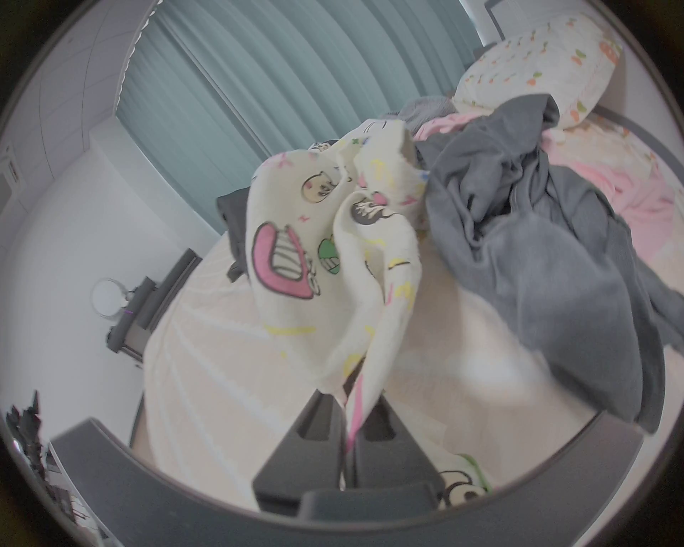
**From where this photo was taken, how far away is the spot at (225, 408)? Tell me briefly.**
The spot at (225, 408) is at a depth of 16.5 cm.

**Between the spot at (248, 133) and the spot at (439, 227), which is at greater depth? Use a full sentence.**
Depth comparison of the spot at (248, 133) and the spot at (439, 227): the farther is the spot at (248, 133).

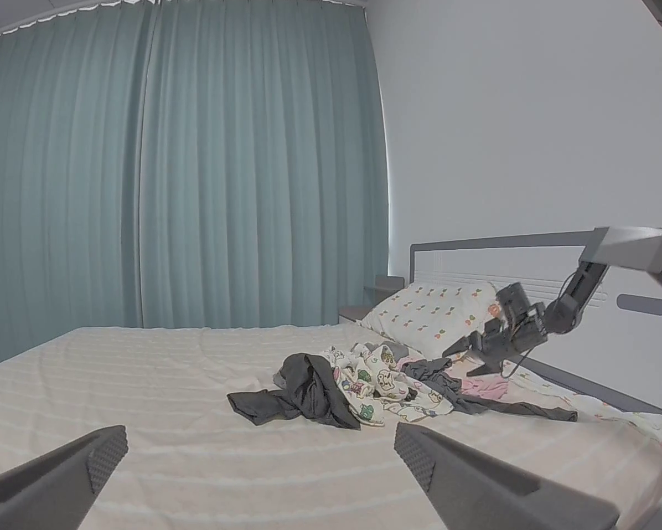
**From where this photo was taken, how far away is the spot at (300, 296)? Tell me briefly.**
The spot at (300, 296) is at a depth of 186.8 cm.

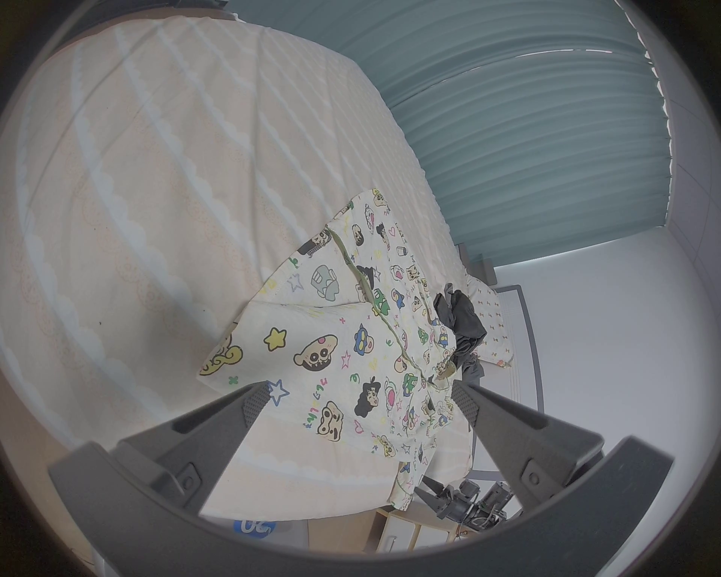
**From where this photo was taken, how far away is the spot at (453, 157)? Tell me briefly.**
The spot at (453, 157) is at a depth of 113.3 cm.

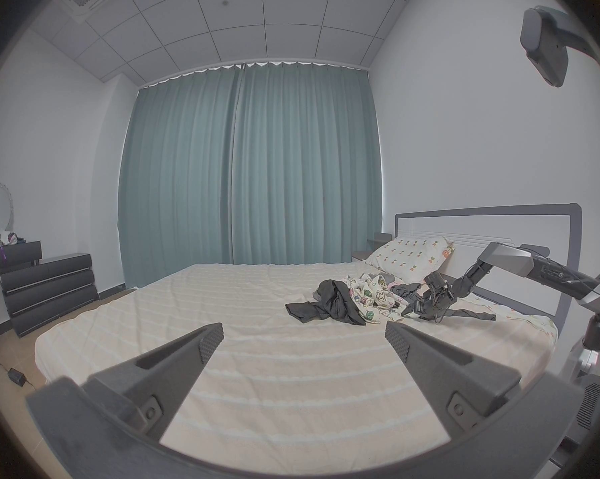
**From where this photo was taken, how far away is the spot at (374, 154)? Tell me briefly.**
The spot at (374, 154) is at a depth of 181.4 cm.

